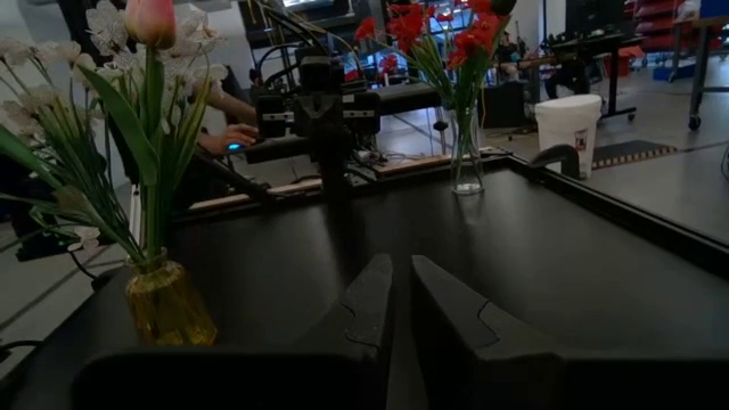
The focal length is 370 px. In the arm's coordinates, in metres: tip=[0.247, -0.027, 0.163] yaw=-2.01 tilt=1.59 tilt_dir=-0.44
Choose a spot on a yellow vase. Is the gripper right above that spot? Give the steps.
Yellow vase: pixel (173, 320)
Where the gripper would land: below the picture
Gap right in the picture ≈ -0.217 m
Gap up in the picture ≈ 0.187 m
Picture right, in the arm's axes = (cos(yaw), sin(yaw)) = (cos(-2.01), sin(-2.01)) = (-0.425, -0.905)
Picture up, in the arm's axes = (-sin(yaw), cos(yaw)) = (0.905, -0.425)
Move = gap right · picture right + gap up · picture up = -0.217 · (-0.425, -0.905) + 0.187 · (0.905, -0.425) = (0.261, 0.117) m
Target = tip + move = (0.247, -0.027) + (0.261, 0.117) = (0.508, 0.090) m
Distance to move = √(0.261² + 0.117²) = 0.286 m
Lined up (within 0.02 m)? 0.286 ≥ 0.02, so no
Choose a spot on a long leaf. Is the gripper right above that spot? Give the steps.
Long leaf: pixel (117, 106)
Where the gripper would land: below the picture
Gap right in the picture ≈ -0.188 m
Gap up in the picture ≈ 0.184 m
Picture right, in the arm's axes = (cos(yaw), sin(yaw)) = (cos(-2.01), sin(-2.01)) = (-0.425, -0.905)
Picture up, in the arm's axes = (-sin(yaw), cos(yaw)) = (0.905, -0.425)
Move = gap right · picture right + gap up · picture up = -0.188 · (-0.425, -0.905) + 0.184 · (0.905, -0.425) = (0.246, 0.092) m
Target = tip + move = (0.247, -0.027) + (0.246, 0.092) = (0.493, 0.065) m
Distance to move = √(0.246² + 0.092²) = 0.263 m
Lined up (within 0.02 m)? 0.263 ≥ 0.02, so no
